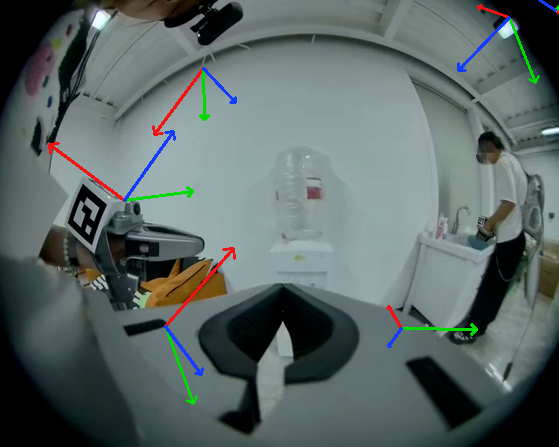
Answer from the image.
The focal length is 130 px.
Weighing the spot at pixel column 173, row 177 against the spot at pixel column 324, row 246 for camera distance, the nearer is the spot at pixel column 324, row 246.
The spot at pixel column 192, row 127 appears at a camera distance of 872 mm.
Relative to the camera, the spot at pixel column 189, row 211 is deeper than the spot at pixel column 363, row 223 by 134 mm.
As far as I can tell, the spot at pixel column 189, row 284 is 609 mm from the camera.
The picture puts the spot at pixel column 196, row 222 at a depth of 946 mm.
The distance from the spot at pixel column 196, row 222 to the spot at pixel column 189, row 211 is 111 mm.
